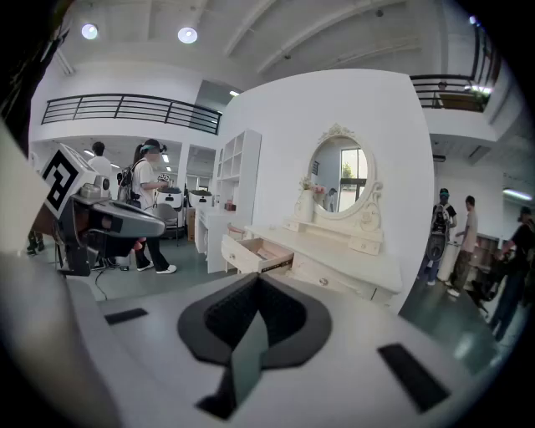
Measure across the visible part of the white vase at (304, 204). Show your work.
Real size ≈ 23.7 cm
Edge pixels: (303, 220), (306, 190)
Size in the image = √((306 - 303)² + (220 - 190)²) = 30 px
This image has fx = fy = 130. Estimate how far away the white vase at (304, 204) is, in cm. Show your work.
Distance = focal length × real size / size in the image = 130 × 23.7 / 30 = 102.7 cm
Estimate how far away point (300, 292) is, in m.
0.07
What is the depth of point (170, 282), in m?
1.12
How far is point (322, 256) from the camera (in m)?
0.53
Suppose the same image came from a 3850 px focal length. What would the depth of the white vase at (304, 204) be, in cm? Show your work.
Distance = focal length × real size / size in the image = 3850 × 23.7 / 30 = 3041.5 cm
